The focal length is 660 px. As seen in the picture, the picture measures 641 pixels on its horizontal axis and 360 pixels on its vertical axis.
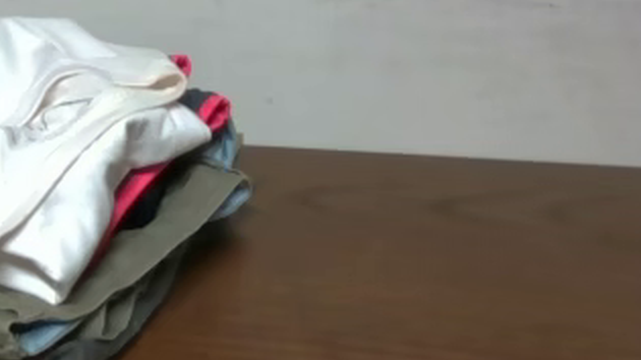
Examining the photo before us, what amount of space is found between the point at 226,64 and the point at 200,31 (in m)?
0.036

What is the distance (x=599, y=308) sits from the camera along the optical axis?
44.5 cm

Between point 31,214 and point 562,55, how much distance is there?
0.478 metres

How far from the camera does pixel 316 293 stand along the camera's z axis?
41.6 centimetres

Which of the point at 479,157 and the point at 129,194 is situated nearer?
the point at 129,194

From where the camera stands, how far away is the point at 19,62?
1.234 ft

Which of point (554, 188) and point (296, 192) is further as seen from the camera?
point (554, 188)

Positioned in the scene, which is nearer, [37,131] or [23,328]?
[23,328]

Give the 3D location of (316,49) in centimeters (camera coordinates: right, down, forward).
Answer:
(-0.6, -10.9, 58.1)

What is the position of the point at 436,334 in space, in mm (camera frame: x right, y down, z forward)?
(66, 91, 396)

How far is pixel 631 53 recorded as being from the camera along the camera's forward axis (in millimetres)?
616

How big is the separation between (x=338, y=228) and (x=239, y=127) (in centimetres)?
16.4

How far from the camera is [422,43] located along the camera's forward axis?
1.935 ft

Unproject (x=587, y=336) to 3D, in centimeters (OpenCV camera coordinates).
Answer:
(15.6, 9.5, 41.5)

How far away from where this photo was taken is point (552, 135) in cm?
64.2

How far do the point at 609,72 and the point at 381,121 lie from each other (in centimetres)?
19.4

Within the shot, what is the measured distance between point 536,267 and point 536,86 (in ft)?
0.654

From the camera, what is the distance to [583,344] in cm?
40.8

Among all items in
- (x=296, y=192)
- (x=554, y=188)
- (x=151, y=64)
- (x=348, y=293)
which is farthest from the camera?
(x=554, y=188)

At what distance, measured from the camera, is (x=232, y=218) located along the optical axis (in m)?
0.487

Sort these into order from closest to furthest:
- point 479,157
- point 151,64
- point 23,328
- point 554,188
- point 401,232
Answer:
point 23,328
point 151,64
point 401,232
point 554,188
point 479,157

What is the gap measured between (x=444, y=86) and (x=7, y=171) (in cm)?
41.2

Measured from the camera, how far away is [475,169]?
24.44 inches
